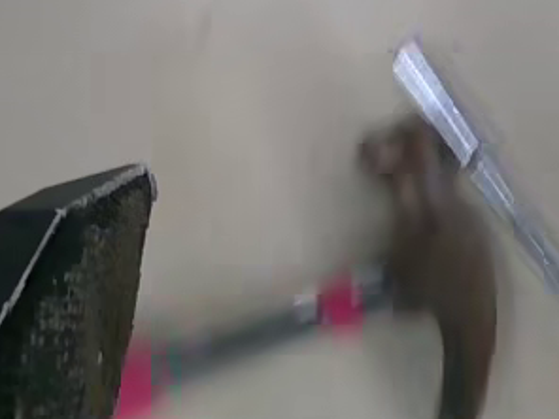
the depth at the surface at (269, 389), in m? No need to be exact. -> About 0.16 m.
Checking: how far is the surface at (208, 55) from my camera right now, in m? No need to be exact. -> About 0.18 m.
Who is nearer to the camera, the surface at (16, 331) or the surface at (380, 87)? -> The surface at (16, 331).
Estimate the camera's range to the surface at (218, 348). In m, please. No need to be exact. -> About 0.16 m.
Estimate the distance from the camera to the surface at (357, 187). In m, please. No need to be exact. -> About 0.17 m.
